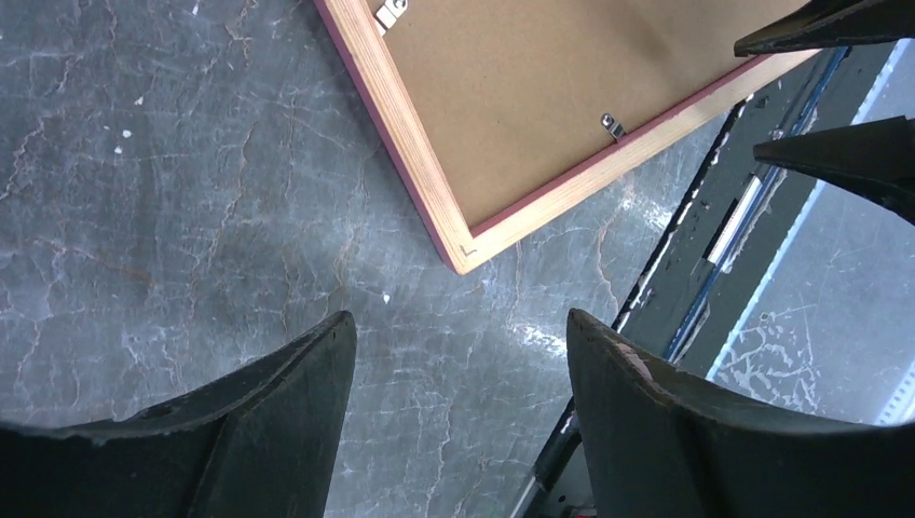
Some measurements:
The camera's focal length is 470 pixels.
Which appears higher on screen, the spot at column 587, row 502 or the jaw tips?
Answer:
the jaw tips
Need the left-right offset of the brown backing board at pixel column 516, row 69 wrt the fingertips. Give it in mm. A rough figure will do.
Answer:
28 millimetres right
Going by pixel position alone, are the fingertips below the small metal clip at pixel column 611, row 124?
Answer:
yes
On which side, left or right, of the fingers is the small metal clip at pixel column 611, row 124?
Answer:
right
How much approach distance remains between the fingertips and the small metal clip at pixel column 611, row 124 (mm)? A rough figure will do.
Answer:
approx. 142 millimetres
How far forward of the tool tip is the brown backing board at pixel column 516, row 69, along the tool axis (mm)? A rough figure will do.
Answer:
approx. 139 millimetres
